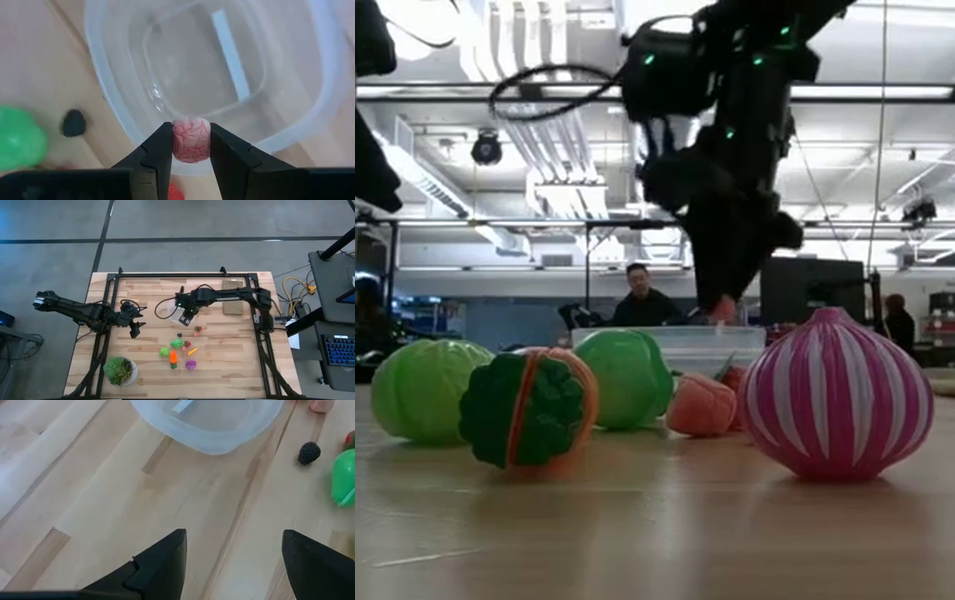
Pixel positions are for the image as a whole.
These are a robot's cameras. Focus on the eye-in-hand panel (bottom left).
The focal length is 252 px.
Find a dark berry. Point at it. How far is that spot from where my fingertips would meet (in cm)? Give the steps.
Where the fingertips would meet: at (235, 540), depth ≈ 11.0 cm
Dark berry: at (309, 452), depth ≈ 29.0 cm
Forward = object depth − fingertip depth = 29.0 − 11.0 = 18.0 cm
Right of the fingertips ≈ 10.2 cm
Down from the fingertips ≈ -6.9 cm
Straight-line distance = √(forward² + right² + down²) = √(18.0² + 10.2² + (-6.9)²) = 21.8 cm
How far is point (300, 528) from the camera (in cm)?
26.7
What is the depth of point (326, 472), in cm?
30.0
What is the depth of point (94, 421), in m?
0.308
